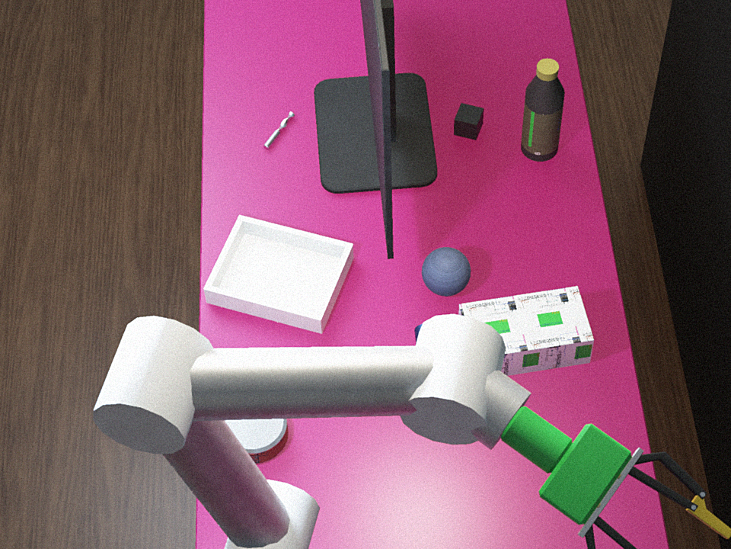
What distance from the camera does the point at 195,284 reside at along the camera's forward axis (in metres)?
2.849

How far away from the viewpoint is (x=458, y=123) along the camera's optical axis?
2.128 metres

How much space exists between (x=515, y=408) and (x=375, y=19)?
0.543 meters

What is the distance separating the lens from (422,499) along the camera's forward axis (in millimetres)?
1808

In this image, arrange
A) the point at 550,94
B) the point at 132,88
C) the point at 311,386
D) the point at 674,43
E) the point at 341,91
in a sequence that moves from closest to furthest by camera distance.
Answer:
1. the point at 311,386
2. the point at 550,94
3. the point at 341,91
4. the point at 674,43
5. the point at 132,88

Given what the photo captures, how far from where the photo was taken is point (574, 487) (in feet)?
4.572

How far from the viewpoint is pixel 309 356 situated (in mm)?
1376

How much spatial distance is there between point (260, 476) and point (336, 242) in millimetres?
570

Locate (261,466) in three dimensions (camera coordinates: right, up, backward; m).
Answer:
(-0.132, -0.242, -1.842)

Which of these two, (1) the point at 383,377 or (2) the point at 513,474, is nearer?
(1) the point at 383,377

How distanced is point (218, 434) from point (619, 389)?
68.0 cm

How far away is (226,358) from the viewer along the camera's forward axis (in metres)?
1.355

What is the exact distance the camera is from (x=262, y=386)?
1352 millimetres

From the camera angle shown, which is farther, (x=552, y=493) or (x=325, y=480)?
(x=325, y=480)

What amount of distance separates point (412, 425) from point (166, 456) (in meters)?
0.241

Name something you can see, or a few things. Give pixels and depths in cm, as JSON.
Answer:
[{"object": "ball", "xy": [446, 271], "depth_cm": 193.4}]

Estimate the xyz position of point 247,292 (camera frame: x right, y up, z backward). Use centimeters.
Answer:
(-16.2, -2.5, -199.4)

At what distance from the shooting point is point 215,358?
135.2 cm
